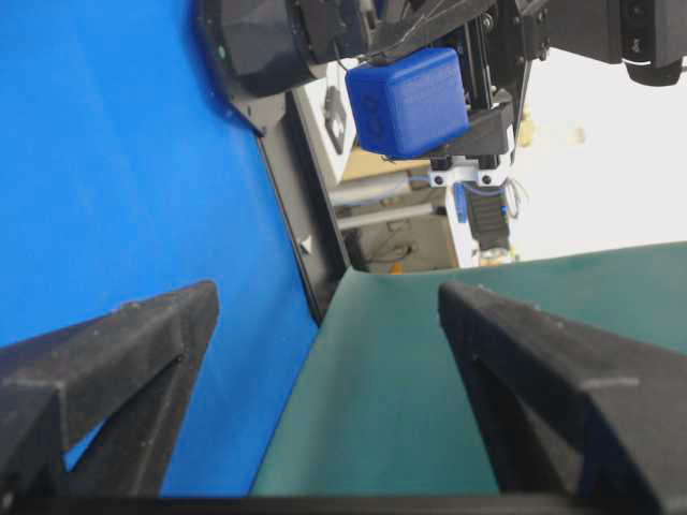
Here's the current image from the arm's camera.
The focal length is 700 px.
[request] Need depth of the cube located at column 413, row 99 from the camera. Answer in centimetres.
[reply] 29.8 centimetres
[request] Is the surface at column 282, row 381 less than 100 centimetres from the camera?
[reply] yep
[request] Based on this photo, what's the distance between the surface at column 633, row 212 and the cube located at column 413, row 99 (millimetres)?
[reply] 3109 millimetres
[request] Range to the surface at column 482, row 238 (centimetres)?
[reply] 265.1 centimetres
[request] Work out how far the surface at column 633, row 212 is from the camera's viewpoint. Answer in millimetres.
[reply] 3122 millimetres
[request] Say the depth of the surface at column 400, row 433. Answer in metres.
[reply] 0.695 metres
